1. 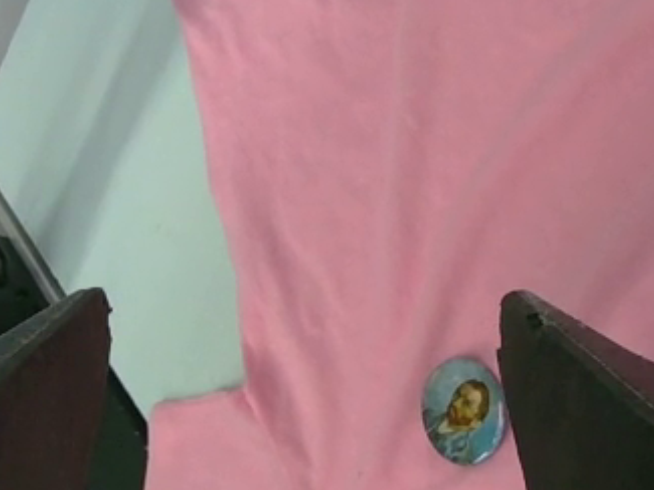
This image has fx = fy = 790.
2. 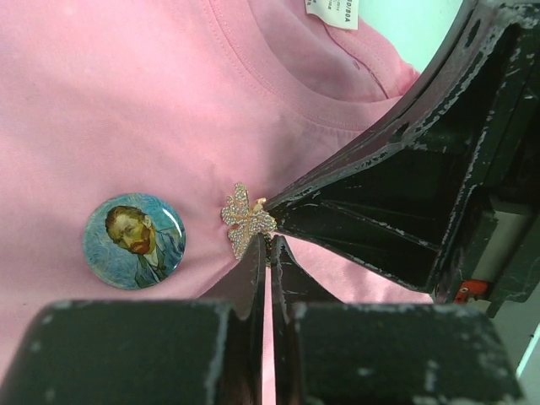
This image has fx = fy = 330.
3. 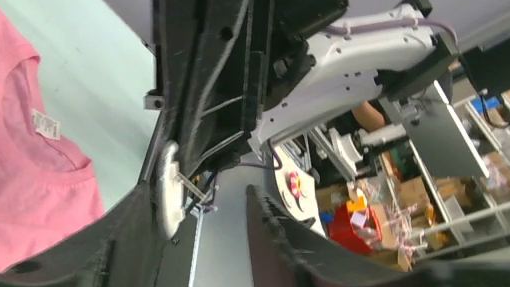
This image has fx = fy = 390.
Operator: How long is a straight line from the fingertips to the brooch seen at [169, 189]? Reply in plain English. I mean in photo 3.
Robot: That's about 3.6 cm.
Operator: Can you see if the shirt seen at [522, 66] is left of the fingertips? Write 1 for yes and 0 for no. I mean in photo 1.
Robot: 0
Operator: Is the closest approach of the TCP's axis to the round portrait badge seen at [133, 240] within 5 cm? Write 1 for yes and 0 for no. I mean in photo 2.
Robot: 0
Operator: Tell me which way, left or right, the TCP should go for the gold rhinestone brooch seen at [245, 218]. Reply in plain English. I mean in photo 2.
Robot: Left, as far as I can tell.
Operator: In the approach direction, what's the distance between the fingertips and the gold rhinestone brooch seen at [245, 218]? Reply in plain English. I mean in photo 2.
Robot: 1.8 cm.
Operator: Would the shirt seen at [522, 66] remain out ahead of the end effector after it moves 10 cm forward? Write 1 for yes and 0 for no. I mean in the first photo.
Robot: 1
